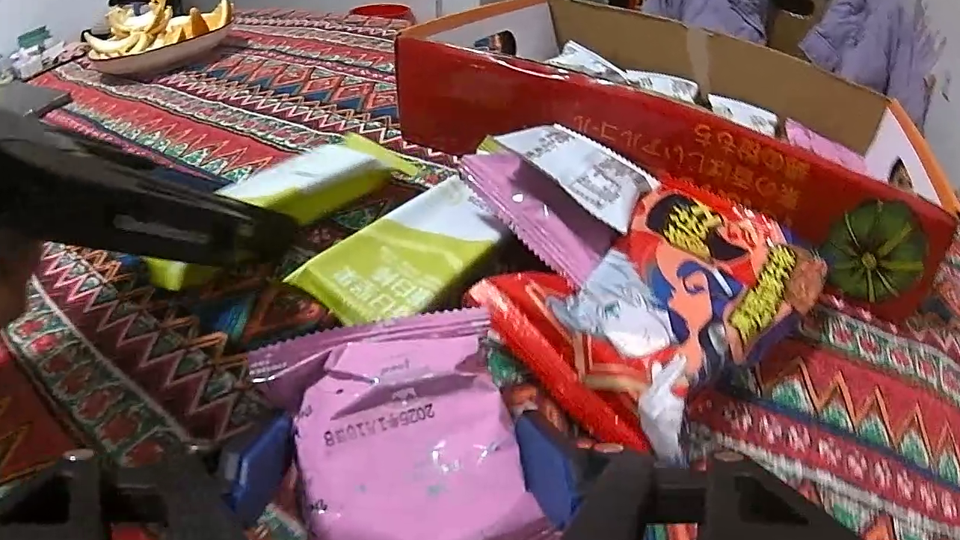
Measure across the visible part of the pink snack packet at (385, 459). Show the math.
Real span ≈ 5.0 cm
Opposite edges: (302, 485), (512, 422)
Apparent span = √((512 - 302)² + (485 - 422)²) = 219 px
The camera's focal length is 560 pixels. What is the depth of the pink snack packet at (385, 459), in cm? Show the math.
Depth = focal length · real span / apparent span = 560 · 5.0 / 219 = 12.8 cm
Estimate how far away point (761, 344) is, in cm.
17.1
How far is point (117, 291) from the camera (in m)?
0.24
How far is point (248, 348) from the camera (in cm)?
21.0
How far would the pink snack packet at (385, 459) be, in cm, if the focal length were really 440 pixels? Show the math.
Depth = focal length · real span / apparent span = 440 · 5.0 / 219 = 10.0 cm
